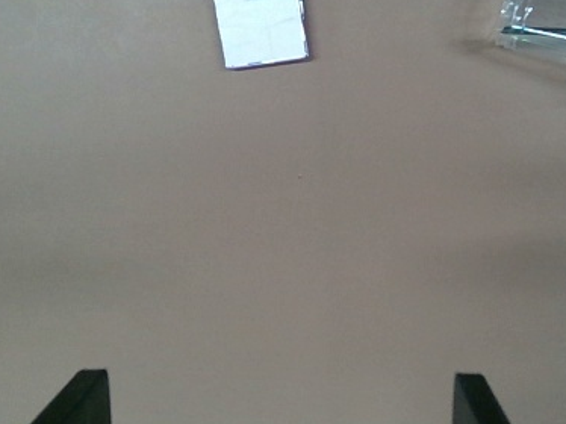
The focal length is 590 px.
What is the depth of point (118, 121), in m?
0.556
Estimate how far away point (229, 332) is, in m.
0.591
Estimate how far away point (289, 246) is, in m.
0.568
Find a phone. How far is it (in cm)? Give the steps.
Location: (259, 14)
Endpoints: (217, 21), (304, 8)
Size in pixels = sqrt((304 - 217)^2 + (21 - 8)^2) = 88 px
True size: about 7.9 cm
Distance = focal length * true size / size in pixels = 590 * 7.9 / 88 = 53.0 cm
